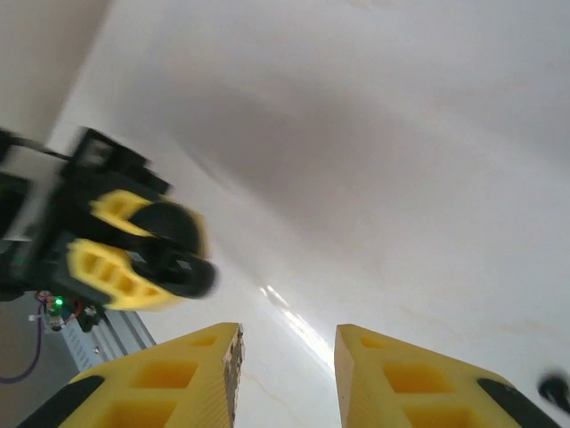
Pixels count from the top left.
The camera's distance to the point at x=476, y=361 comes out to 23.4 cm.
Between the point at x=47, y=341 and the point at x=194, y=264, the nearer to the camera turns out to be the point at x=194, y=264.
Between the point at x=67, y=55 and the point at x=485, y=414, the more distant from the lens is the point at x=67, y=55.
